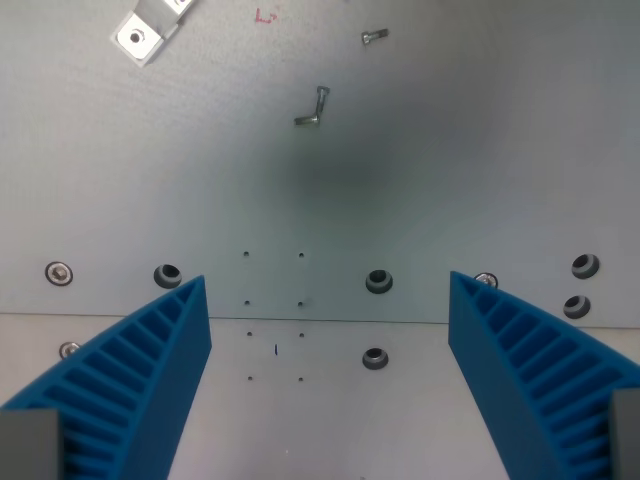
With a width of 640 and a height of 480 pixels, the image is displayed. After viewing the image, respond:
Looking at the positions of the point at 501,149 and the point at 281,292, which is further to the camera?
the point at 281,292

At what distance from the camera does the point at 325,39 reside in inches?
13.32

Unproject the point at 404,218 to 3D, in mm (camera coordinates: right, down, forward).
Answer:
(51, -17, 379)

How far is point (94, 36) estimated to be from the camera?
33.7 centimetres

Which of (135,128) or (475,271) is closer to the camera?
(135,128)

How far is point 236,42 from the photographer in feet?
1.110

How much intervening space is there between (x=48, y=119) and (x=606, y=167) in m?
0.331

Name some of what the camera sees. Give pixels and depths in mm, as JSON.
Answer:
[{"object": "grey counter", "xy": [451, 149], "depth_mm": 363}, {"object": "short dark blue pen stroke", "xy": [276, 350], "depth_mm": 412}, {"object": "metal bracket", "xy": [146, 32], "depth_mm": 319}]

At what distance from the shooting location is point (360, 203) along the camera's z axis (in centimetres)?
37.5

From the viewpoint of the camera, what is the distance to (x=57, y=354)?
16.34 inches

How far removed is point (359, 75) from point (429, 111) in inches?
1.82

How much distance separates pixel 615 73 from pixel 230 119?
0.729 ft

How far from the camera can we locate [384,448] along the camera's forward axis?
1.462 ft

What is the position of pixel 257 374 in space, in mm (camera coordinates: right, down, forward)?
(-46, 89, 420)

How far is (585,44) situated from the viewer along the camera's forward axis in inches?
13.45

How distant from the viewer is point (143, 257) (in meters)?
0.386

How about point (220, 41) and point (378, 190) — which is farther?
point (378, 190)

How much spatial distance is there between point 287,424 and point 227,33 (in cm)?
26.6
